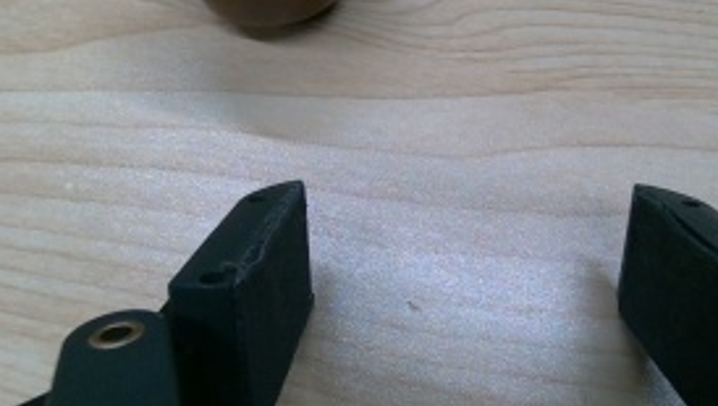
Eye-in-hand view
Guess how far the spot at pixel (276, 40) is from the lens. 141 millimetres
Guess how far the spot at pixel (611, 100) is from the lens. 124 millimetres
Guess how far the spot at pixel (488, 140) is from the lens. 121 millimetres
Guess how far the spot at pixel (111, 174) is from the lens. 125 millimetres
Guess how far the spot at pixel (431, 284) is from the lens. 107 millimetres
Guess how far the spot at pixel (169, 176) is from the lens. 123 millimetres
